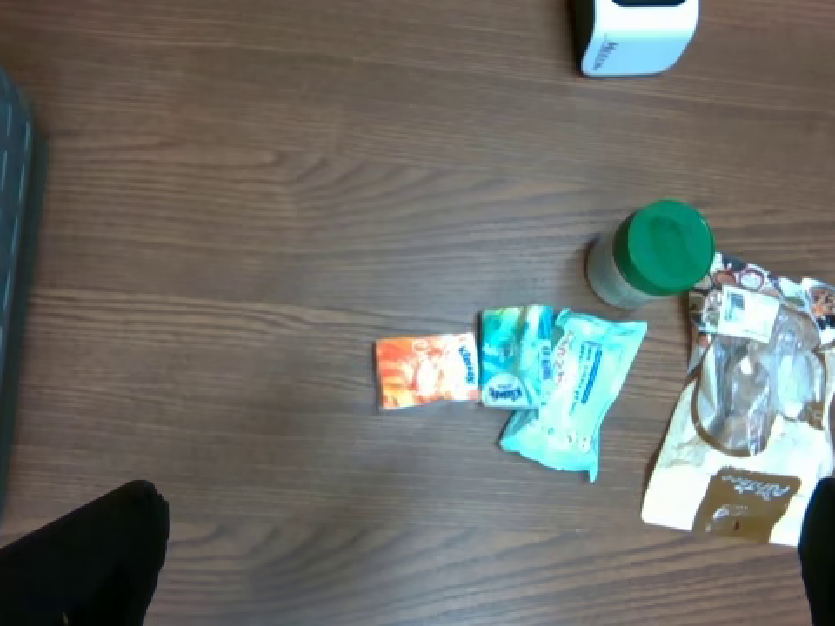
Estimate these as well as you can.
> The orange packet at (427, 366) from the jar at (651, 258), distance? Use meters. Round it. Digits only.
0.17
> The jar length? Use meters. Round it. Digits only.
0.10
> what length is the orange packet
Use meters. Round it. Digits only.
0.07
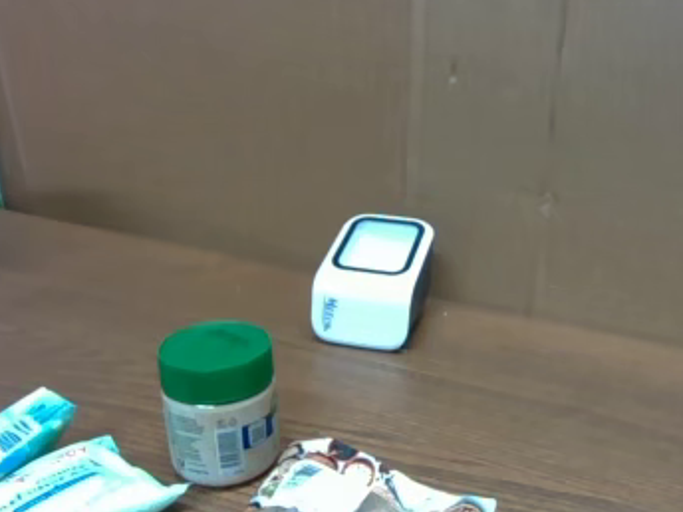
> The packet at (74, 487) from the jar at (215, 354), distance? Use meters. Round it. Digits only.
0.10
